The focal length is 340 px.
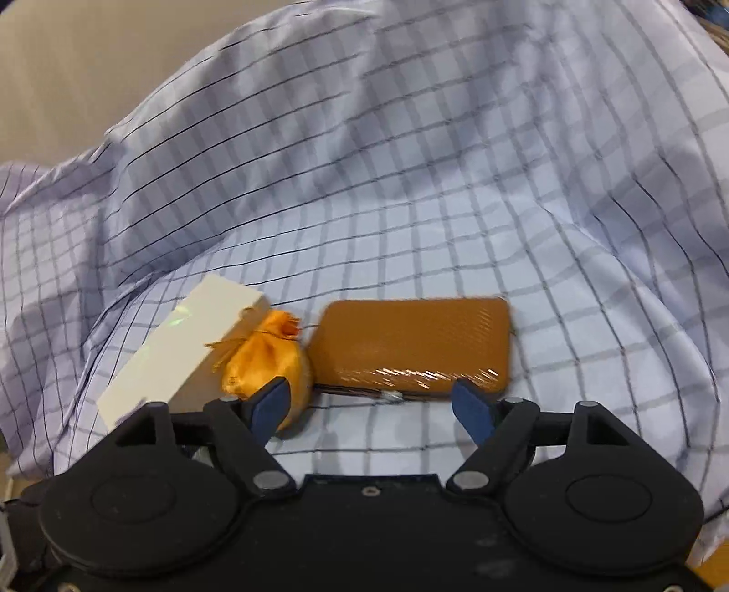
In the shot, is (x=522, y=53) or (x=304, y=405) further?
(x=522, y=53)

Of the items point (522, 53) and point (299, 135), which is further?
point (299, 135)

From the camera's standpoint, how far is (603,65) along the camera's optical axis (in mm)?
194

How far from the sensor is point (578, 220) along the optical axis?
27.9cm

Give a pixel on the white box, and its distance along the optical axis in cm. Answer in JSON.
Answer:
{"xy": [178, 355], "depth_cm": 24.5}

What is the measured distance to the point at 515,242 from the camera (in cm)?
29.2

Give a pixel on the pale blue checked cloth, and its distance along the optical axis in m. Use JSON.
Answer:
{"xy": [410, 159], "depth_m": 0.362}

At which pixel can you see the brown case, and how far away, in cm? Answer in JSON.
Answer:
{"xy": [415, 346], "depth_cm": 23.5}

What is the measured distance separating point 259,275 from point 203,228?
0.474ft

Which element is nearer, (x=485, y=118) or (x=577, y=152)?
(x=577, y=152)

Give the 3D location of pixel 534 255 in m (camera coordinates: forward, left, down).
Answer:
(0.270, -0.140, -0.038)

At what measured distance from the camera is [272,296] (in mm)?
358

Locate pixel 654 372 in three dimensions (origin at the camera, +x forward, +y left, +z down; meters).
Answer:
(0.162, -0.185, 0.048)

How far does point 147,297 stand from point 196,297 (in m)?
0.205

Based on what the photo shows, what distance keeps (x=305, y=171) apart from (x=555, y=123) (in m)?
0.302

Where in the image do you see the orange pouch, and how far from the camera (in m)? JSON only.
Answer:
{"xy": [269, 359], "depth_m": 0.217}

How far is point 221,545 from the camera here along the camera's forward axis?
38mm

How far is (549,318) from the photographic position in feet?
0.755

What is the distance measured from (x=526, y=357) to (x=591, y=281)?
81mm

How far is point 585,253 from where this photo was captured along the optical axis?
0.227 meters

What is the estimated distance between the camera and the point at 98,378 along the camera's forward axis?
33.1cm
